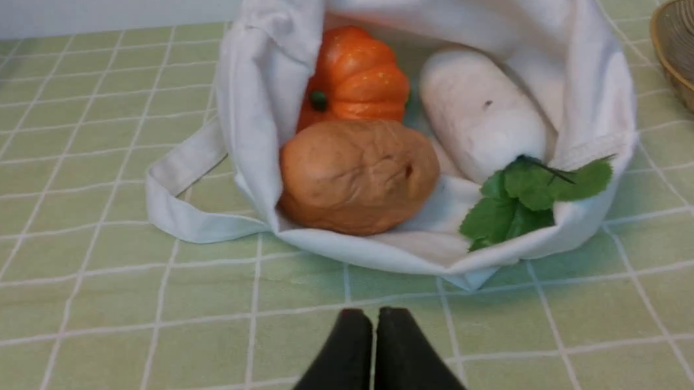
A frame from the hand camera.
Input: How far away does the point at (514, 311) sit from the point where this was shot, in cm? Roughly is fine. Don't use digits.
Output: Twenty-seven centimetres
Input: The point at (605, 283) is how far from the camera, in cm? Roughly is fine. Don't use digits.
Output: Twenty-seven centimetres
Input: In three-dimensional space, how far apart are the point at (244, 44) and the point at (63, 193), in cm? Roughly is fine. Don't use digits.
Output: Sixteen centimetres
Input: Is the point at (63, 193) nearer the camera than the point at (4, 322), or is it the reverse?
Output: The point at (4, 322)
